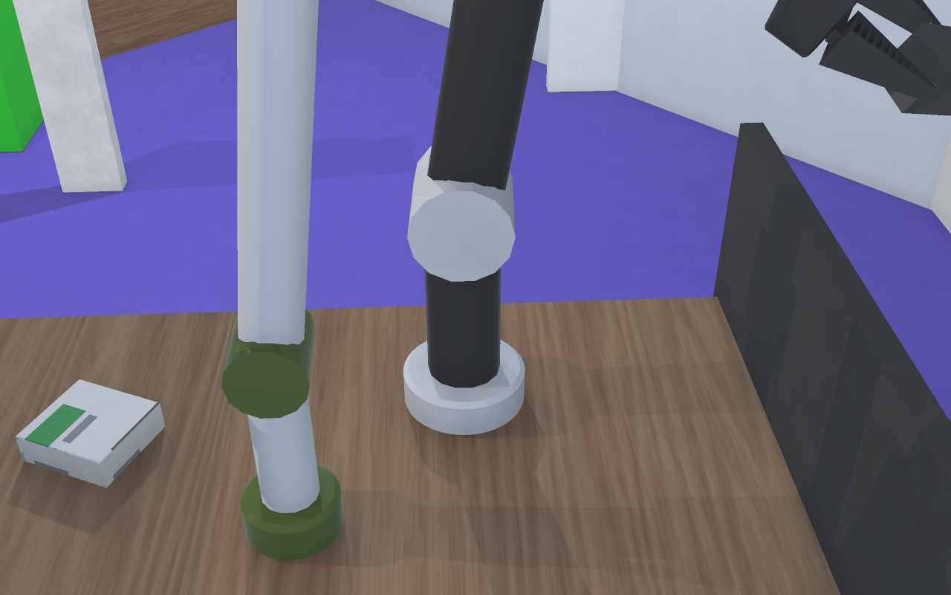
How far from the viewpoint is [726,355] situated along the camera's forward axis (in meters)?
0.925

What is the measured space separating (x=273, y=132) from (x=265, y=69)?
36mm

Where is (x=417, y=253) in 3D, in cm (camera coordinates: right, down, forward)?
(-4.2, -3.1, 74.8)

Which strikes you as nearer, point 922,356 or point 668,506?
point 668,506

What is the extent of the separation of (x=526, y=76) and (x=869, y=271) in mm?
1836

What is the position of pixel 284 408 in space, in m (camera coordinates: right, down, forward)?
(-0.121, 0.070, 0.660)

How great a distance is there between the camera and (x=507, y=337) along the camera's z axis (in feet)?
3.109

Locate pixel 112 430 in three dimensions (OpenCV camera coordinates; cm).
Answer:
(-28.1, 10.3, 80.8)

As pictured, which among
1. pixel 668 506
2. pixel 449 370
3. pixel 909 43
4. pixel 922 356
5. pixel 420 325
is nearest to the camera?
pixel 909 43

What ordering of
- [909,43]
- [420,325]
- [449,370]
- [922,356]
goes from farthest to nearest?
1. [922,356]
2. [420,325]
3. [449,370]
4. [909,43]

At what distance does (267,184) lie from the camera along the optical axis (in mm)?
578

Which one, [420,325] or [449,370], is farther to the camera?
[420,325]

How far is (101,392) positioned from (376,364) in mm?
228

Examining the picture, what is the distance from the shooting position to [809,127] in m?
2.702

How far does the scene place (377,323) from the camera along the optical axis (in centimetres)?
96.5

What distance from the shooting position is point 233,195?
8.580 ft

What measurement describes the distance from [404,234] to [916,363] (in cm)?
114.6

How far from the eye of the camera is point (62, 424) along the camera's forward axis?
81.4 centimetres

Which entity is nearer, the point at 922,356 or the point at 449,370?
the point at 449,370

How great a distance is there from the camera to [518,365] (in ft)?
2.816

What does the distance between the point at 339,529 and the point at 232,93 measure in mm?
2575

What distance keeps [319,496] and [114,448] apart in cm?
17.4

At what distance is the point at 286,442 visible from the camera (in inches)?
27.13
